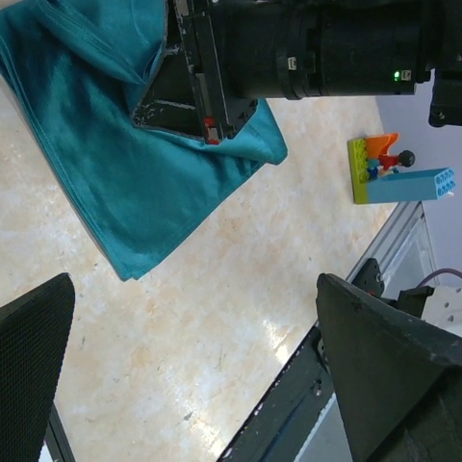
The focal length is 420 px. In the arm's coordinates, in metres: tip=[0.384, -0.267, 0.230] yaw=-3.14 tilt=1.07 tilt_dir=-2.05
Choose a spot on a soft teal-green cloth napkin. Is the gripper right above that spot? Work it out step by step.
Soft teal-green cloth napkin: pixel (73, 50)
Where the gripper would land: (14, 259)
Gap right in the image ≈ 0.032 m
Gap up in the image ≈ 0.158 m
Image right, in the arm's axes = (cos(yaw), sin(yaw)) = (cos(-3.14), sin(-3.14)) = (-1.000, -0.002)
Image up, in the arm's axes = (-sin(yaw), cos(yaw)) = (0.002, -1.000)
Move = gap right × image right + gap up × image up = 0.032 × (-1.000, -0.002) + 0.158 × (0.002, -1.000) = (-0.032, -0.158) m
New position = tip + move = (0.384, -0.267) + (-0.032, -0.158) = (0.352, -0.425) m
Distance to move = √((-0.032)² + (-0.158)²) = 0.161 m
Lined up (within 0.02 m)? 0.161 ≥ 0.02, so no
